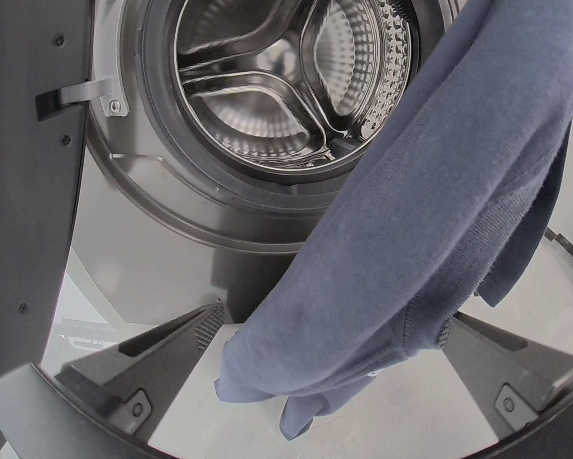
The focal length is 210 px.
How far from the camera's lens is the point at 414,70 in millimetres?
205

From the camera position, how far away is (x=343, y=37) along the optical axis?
0.346 m

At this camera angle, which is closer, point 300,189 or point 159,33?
point 159,33

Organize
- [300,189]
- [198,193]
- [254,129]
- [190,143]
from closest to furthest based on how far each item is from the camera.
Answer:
[190,143] → [198,193] → [300,189] → [254,129]

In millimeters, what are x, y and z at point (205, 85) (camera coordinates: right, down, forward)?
(-186, -301, 379)

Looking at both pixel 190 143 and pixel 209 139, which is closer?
pixel 190 143

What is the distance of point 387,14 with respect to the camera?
264 millimetres

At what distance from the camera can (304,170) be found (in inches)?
12.45

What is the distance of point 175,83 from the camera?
0.492 ft

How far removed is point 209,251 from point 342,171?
0.223 m

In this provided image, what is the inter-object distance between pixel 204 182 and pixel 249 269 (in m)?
0.155

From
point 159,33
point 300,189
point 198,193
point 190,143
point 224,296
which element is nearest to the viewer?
point 159,33

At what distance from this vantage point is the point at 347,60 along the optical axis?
1.257ft

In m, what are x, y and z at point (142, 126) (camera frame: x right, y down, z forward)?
(-0.140, -0.091, 0.165)

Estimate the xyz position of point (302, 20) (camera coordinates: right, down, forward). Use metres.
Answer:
(0.017, -0.426, 0.307)

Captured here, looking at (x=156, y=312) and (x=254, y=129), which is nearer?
(x=156, y=312)

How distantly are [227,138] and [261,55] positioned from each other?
0.660ft

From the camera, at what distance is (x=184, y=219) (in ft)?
0.790

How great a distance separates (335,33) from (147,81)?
0.431 meters

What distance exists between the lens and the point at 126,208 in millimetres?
211

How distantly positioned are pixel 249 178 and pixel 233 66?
0.293 metres

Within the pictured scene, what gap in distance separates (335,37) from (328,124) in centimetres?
21.2

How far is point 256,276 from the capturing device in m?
0.336
